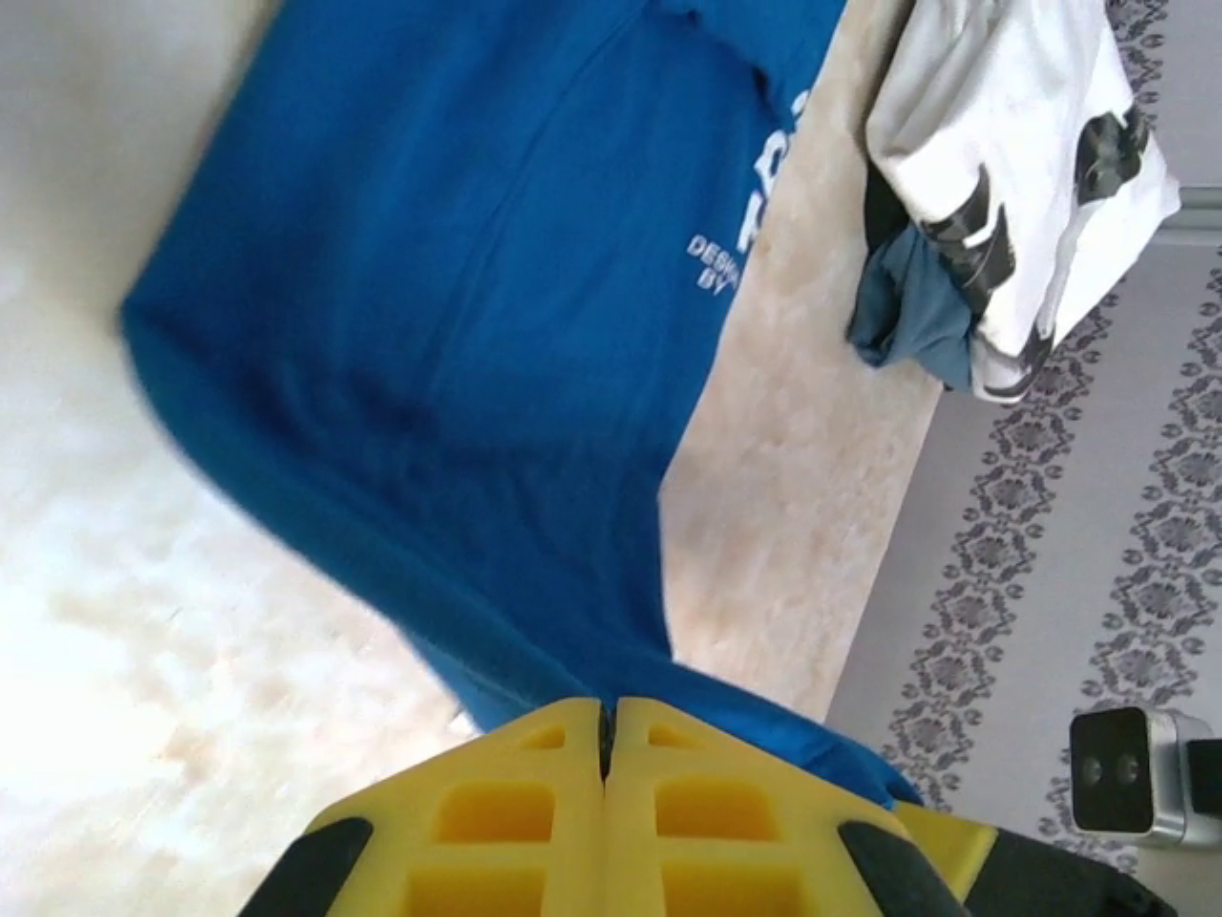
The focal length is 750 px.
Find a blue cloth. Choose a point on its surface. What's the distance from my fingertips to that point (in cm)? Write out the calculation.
Where the fingertips would meet: at (604, 739), depth ≈ 9.4 cm
Blue cloth: at (909, 316), depth ≈ 46.5 cm
Forward = object depth - fingertip depth = 46.5 - 9.4 = 37.1 cm
Right of the fingertips ≈ 19.3 cm
Down from the fingertips ≈ -12.7 cm
Total distance = √(forward² + right² + down²) = √(37.1² + 19.3² + (-12.7)²) = 43.7 cm
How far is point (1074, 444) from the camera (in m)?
0.69
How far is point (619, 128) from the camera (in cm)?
26.8
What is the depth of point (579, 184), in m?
0.26
